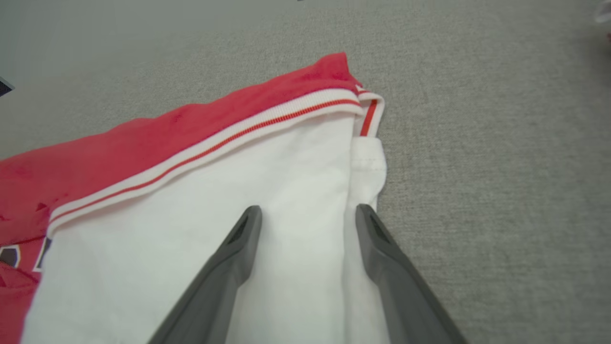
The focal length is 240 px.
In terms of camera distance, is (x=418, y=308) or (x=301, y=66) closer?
(x=418, y=308)

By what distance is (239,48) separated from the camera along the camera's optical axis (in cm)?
21.0

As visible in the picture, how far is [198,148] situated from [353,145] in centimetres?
8.2

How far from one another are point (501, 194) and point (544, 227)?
18mm

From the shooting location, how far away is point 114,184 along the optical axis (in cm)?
13.3

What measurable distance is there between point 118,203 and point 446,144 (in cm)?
17.7

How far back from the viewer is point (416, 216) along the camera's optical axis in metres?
0.098

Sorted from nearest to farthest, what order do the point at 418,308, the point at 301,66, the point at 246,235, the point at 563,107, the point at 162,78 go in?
1. the point at 418,308
2. the point at 246,235
3. the point at 563,107
4. the point at 301,66
5. the point at 162,78

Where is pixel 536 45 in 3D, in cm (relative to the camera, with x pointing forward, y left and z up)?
(13.4, -14.0, 8.6)

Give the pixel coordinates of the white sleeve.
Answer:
[200, 249]

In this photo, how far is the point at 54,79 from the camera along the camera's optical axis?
30.6cm

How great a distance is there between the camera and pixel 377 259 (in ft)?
0.260

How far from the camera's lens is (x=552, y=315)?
7.2 centimetres

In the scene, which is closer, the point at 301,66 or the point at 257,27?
the point at 301,66

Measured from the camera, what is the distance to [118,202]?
13.3 cm

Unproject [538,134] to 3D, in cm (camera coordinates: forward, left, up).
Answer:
(10.3, -10.7, 2.5)

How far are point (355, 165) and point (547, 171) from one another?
80 mm

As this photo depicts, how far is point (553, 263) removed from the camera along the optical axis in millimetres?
79
